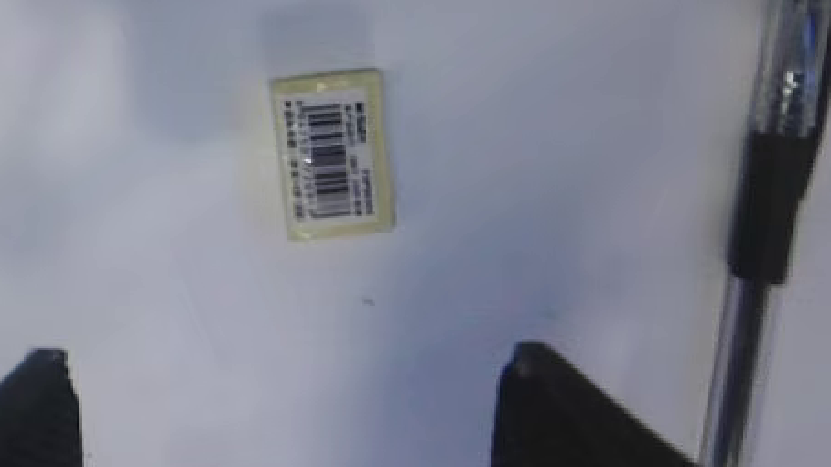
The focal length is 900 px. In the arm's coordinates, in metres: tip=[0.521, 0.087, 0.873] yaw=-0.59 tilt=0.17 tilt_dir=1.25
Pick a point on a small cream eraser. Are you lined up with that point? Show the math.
Small cream eraser: pixel (332, 152)
Going straight down, the gripper lands at: (291, 211)
Gap right in the picture ≈ 0.008 m
Gap up in the picture ≈ 0.013 m
Picture right, in the arm's axes = (cos(yaw), sin(yaw)) = (cos(-0.59), sin(-0.59)) = (0.831, -0.556)
Picture up, in the arm's axes = (-sin(yaw), cos(yaw)) = (0.556, 0.831)
Move = gap right × picture right + gap up × picture up = 0.008 × (0.831, -0.556) + 0.013 × (0.556, 0.831) = (0.014, 0.006) m
Goal = tip + move = (0.521, 0.087) + (0.014, 0.006) = (0.535, 0.093) m
Length of the move = √(0.014² + 0.006²) = 0.015 m
Lined up (within 0.02 m)? 0.015 < 0.02, so yes
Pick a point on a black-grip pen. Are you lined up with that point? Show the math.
Black-grip pen: pixel (764, 220)
Going straight down, the gripper lands at: (291, 211)
Gap right in the picture ≈ 0.097 m
Gap up in the picture ≈ 0.000 m
Picture right, in the arm's axes = (cos(yaw), sin(yaw)) = (cos(-0.59), sin(-0.59)) = (0.831, -0.556)
Picture up, in the arm's axes = (-sin(yaw), cos(yaw)) = (0.556, 0.831)
Move = gap right × picture right + gap up × picture up = 0.097 × (0.831, -0.556) + 0.000 × (0.556, 0.831) = (0.081, -0.054) m
Goal = tip + move = (0.521, 0.087) + (0.081, -0.054) = (0.602, 0.033) m
Length of the move = √(0.081² + (-0.054)²) = 0.097 m
Lined up (within 0.02 m)? 0.097 ≥ 0.02, so no
